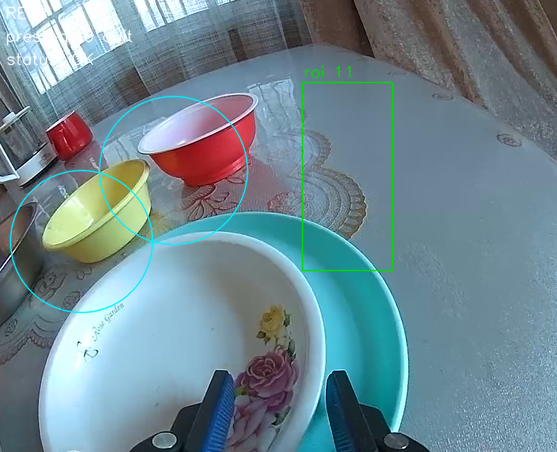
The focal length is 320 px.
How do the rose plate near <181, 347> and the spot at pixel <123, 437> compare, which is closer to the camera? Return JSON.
{"answer": "spot at pixel <123, 437>"}
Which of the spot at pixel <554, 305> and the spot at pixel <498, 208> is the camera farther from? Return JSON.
{"answer": "spot at pixel <498, 208>"}
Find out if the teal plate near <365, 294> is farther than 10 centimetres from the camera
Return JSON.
{"answer": true}
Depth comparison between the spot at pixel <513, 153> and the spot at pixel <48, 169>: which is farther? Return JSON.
{"answer": "spot at pixel <48, 169>"}
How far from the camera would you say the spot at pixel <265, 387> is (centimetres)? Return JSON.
{"answer_cm": 12.3}
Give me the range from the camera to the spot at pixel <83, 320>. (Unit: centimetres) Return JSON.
{"answer_cm": 15.8}
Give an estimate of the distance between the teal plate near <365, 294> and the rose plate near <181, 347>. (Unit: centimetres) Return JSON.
{"answer_cm": 9.6}
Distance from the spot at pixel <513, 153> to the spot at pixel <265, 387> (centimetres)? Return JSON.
{"answer_cm": 27.6}
